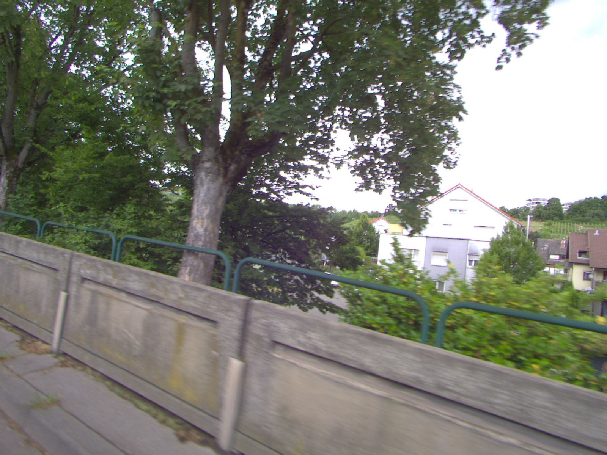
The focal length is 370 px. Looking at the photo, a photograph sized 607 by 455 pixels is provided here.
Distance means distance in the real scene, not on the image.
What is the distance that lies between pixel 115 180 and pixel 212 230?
381 cm

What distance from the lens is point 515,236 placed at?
3035 cm

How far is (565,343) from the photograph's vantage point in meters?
3.91

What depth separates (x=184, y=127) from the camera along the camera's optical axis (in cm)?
641

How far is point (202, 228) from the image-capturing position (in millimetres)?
6490

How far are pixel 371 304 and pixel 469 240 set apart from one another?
116ft

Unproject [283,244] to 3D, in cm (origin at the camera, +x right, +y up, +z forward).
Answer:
(-51, -43, 969)

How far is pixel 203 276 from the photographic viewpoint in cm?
645

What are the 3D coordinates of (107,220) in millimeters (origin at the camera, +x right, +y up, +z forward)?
(-4391, 146, 8455)

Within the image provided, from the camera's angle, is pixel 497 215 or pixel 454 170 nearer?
pixel 454 170

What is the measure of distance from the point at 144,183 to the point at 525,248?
29958 millimetres

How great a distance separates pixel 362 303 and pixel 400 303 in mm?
608

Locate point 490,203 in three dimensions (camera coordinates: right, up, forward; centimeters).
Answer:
(1821, 220, 3623)

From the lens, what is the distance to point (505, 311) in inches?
167

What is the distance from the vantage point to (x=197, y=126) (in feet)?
19.8

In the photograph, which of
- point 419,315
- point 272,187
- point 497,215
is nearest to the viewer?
point 419,315

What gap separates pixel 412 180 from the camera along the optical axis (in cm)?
583

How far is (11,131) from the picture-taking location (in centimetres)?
1083

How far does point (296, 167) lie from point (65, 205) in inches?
242

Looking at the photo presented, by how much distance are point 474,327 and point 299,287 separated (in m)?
5.95

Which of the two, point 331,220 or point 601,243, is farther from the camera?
point 601,243

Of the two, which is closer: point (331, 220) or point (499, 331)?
point (499, 331)

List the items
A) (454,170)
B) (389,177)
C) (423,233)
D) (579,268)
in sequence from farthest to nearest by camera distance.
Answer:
(579,268)
(454,170)
(389,177)
(423,233)
